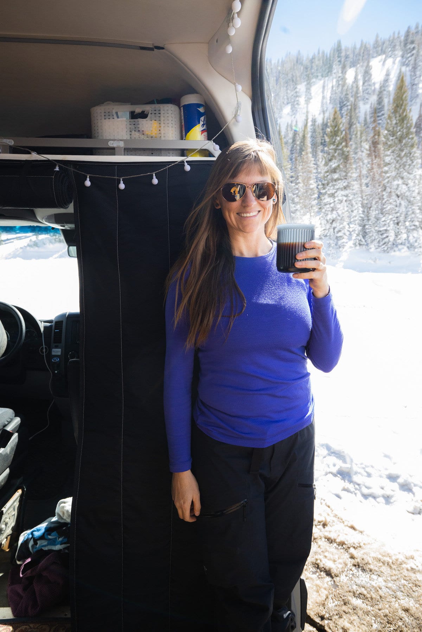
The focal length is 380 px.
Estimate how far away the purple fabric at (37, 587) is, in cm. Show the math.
Edge pixels: (38, 551), (37, 615)
True span ≈ 29.8 cm
Span in the image = √((38 - 37)² + (615 - 551)²) = 64 px
Depth = focal length × true span / span in the image = 380 × 29.8 / 64 = 176.9 cm
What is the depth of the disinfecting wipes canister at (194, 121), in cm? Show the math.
Edge pixels: (191, 94), (196, 156)
True span ≈ 28.3 cm
Span in the image = √((196 - 191)² + (156 - 94)²) = 62 px
Depth = focal length × true span / span in the image = 380 × 28.3 / 62 = 173.5 cm
